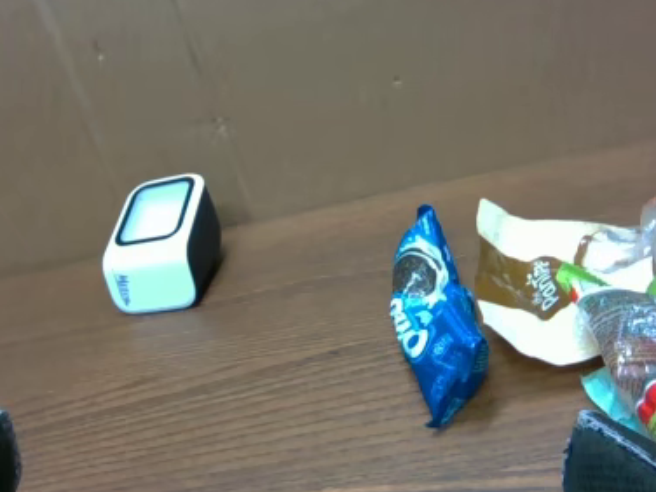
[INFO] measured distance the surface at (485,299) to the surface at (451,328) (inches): 2
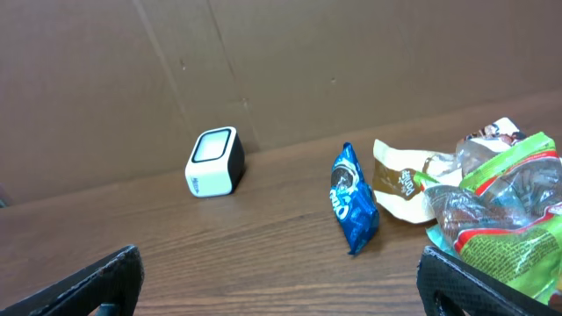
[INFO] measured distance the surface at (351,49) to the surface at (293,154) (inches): 9
